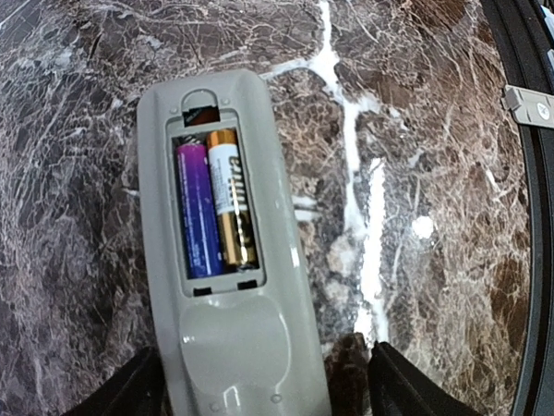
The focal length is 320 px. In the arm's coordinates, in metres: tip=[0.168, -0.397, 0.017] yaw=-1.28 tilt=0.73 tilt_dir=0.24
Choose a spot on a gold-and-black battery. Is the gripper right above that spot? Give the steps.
Gold-and-black battery: at (231, 200)
Spot straight below the gripper: (266, 363)
Gap right in the image ~ -0.010 m
Gap up in the image ~ 0.051 m
Image right, in the arm's axes = (cos(yaw), sin(yaw)) = (cos(-1.28), sin(-1.28)) = (0.287, -0.958)
Image up, in the arm's axes = (-sin(yaw), cos(yaw)) = (0.958, 0.287)
Move = gap right * image right + gap up * image up = -0.010 * (0.287, -0.958) + 0.051 * (0.958, 0.287) = (0.046, 0.024) m
Target = tip + move = (0.168, -0.397) + (0.046, 0.024) = (0.214, -0.373) m
Distance to move = sqrt(0.046**2 + 0.024**2) = 0.052 m
Lined up (within 0.02 m)? 0.052 >= 0.02, so no
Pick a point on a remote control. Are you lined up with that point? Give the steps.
Remote control: at (239, 342)
Spot straight below the gripper: (266, 363)
Gap right in the image ~ -0.008 m
Gap up in the image ~ 0.010 m
Image right, in the arm's axes = (cos(yaw), sin(yaw)) = (cos(-1.28), sin(-1.28)) = (0.287, -0.958)
Image up, in the arm's axes = (-sin(yaw), cos(yaw)) = (0.958, 0.287)
Move = gap right * image right + gap up * image up = -0.008 * (0.287, -0.958) + 0.010 * (0.958, 0.287) = (0.007, 0.011) m
Target = tip + move = (0.168, -0.397) + (0.007, 0.011) = (0.175, -0.386) m
Distance to move = sqrt(0.007**2 + 0.011**2) = 0.013 m
Lined up (within 0.02 m)? 0.013 < 0.02, so yes
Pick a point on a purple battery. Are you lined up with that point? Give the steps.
Purple battery: at (198, 208)
Spot straight below the gripper: (266, 363)
Gap right in the image ~ -0.020 m
Gap up in the image ~ 0.049 m
Image right, in the arm's axes = (cos(yaw), sin(yaw)) = (cos(-1.28), sin(-1.28)) = (0.287, -0.958)
Image up, in the arm's axes = (-sin(yaw), cos(yaw)) = (0.958, 0.287)
Move = gap right * image right + gap up * image up = -0.020 * (0.287, -0.958) + 0.049 * (0.958, 0.287) = (0.041, 0.033) m
Target = tip + move = (0.168, -0.397) + (0.041, 0.033) = (0.209, -0.364) m
Distance to move = sqrt(0.041**2 + 0.033**2) = 0.053 m
Lined up (within 0.02 m)? 0.053 >= 0.02, so no
